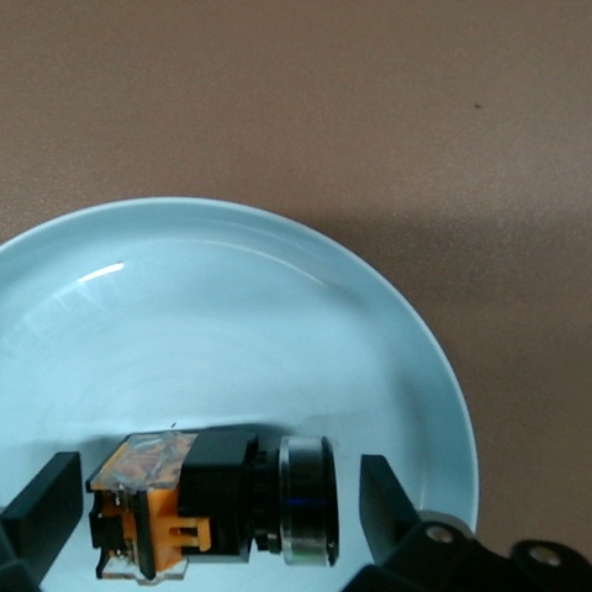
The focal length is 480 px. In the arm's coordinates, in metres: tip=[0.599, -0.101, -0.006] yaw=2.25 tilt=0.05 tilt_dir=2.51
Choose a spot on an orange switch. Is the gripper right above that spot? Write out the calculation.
Orange switch: pixel (210, 507)
Spot straight below the gripper: (220, 482)
Offset right in the image ≈ -0.002 m
Offset up in the image ≈ 0.010 m, after correcting for the viewing angle (in raw pixels, the point is below the landing spot)
Image right, in the arm's axes = (cos(yaw), sin(yaw)) = (cos(2.25), sin(2.25)) = (-0.628, 0.778)
Image up, in the arm's axes = (-sin(yaw), cos(yaw)) = (-0.778, -0.628)
Move = offset right × image right + offset up × image up = -0.002 × (-0.628, 0.778) + 0.010 × (-0.778, -0.628) = (-0.007, -0.008) m
Target = tip + move = (0.599, -0.101) + (-0.007, -0.008) = (0.592, -0.109) m
Distance to move = √((-0.007)² + (-0.008)²) = 0.011 m
Lined up (within 0.02 m)? 0.011 < 0.02, so yes
